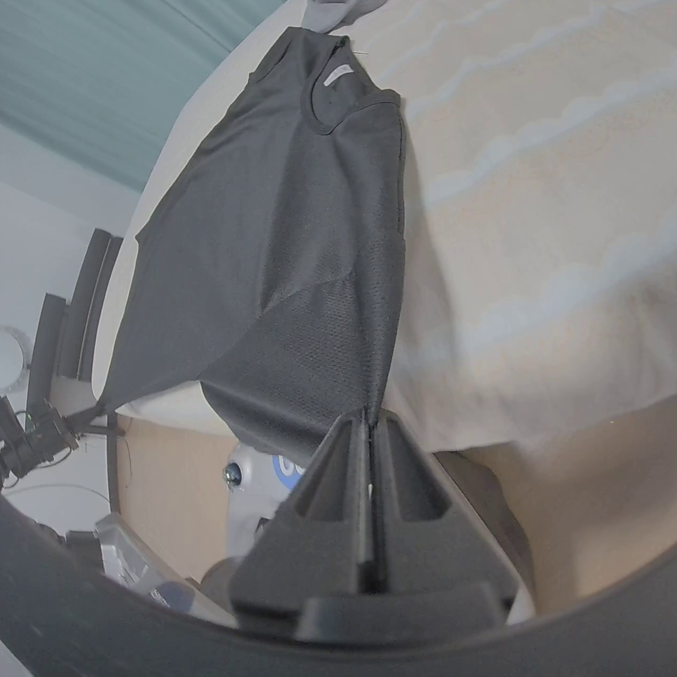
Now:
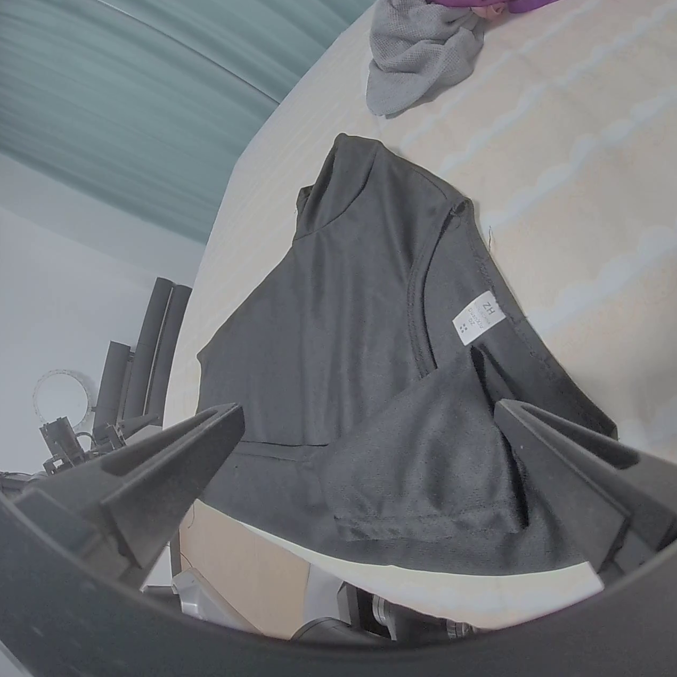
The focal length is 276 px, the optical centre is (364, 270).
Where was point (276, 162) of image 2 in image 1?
[221, 94]
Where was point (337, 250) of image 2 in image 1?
[255, 131]
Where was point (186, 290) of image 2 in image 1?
[121, 240]
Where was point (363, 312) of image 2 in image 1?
[265, 163]
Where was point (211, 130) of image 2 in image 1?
[162, 75]
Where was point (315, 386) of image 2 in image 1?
[220, 232]
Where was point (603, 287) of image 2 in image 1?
[432, 97]
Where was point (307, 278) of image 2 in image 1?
[228, 159]
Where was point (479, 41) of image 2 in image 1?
out of view
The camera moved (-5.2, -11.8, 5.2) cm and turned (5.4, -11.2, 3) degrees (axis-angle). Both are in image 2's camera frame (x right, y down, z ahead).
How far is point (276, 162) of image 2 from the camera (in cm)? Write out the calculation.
Same point in image 1: (221, 94)
Lens distortion: too large to triangulate
Depth by eye ≈ 69.7 cm
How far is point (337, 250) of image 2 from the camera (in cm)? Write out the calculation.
Same point in image 1: (255, 131)
Lens distortion: too large to triangulate
Depth by eye ≈ 30.0 cm
